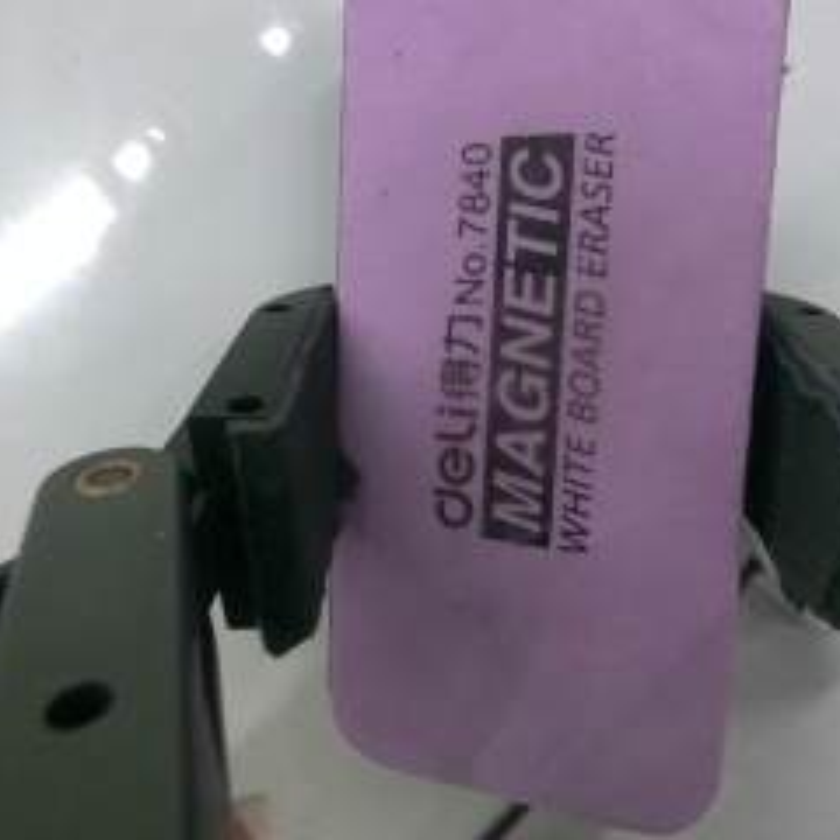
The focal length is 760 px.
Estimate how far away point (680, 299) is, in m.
0.089
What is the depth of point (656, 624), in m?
0.096
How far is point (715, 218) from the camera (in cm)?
8.8
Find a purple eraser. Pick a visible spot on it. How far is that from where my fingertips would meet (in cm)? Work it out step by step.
Where the fingertips would meet: pixel (520, 387), depth ≈ 10.8 cm
Purple eraser: pixel (561, 120), depth ≈ 9.2 cm
Ahead = object depth − fingertip depth = 9.2 − 10.8 = -1.6 cm
Right of the fingertips ≈ 0.4 cm
Down from the fingertips ≈ -3.2 cm
Distance = √(ahead² + right² + down²) = √((-1.6)² + 0.4² + (-3.2)²) = 3.6 cm
